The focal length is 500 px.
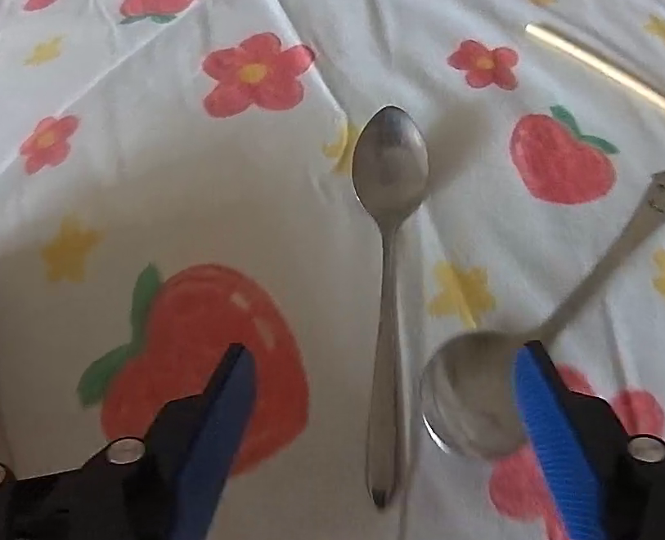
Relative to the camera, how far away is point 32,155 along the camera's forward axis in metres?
0.21

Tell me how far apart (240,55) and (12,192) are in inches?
5.09

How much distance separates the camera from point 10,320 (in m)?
0.18

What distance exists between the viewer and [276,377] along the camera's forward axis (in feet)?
0.54

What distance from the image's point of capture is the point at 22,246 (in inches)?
7.50

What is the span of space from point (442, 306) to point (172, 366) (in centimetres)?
9.7

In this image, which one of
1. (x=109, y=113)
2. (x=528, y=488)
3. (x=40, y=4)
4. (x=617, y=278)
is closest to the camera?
(x=528, y=488)

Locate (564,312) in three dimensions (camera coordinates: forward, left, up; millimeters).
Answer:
(167, -83, -17)

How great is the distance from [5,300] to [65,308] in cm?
3.4

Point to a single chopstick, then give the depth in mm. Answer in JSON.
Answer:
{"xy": [643, 89], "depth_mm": 206}

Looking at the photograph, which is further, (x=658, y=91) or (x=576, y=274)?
(x=658, y=91)

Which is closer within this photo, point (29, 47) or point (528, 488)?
point (528, 488)

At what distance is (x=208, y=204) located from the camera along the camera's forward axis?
0.19 m

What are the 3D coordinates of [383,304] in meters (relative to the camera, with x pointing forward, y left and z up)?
(0.173, -0.017, -0.012)

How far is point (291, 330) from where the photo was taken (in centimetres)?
17.2

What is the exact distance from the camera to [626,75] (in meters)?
0.21

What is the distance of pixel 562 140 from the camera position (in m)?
0.20

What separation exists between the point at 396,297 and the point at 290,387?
4.8cm
